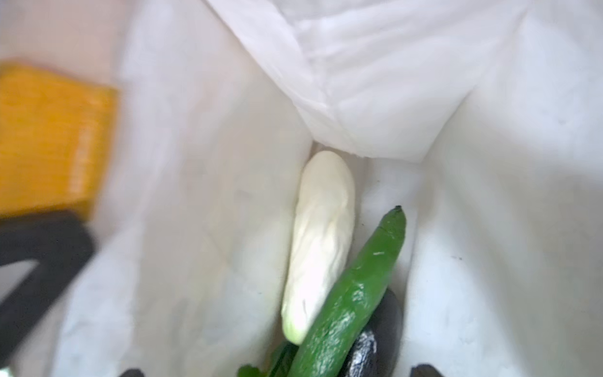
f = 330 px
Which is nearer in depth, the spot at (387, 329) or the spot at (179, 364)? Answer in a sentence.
The spot at (179, 364) is closest.
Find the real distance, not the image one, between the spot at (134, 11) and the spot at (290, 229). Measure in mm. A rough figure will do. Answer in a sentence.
I get 159mm.
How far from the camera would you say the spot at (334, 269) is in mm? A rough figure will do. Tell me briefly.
Maybe 214mm.
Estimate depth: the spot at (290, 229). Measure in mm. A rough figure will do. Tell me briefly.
Close to 228mm.
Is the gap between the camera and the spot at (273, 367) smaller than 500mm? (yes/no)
yes
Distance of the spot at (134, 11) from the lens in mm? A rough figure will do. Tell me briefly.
Approximately 95mm.
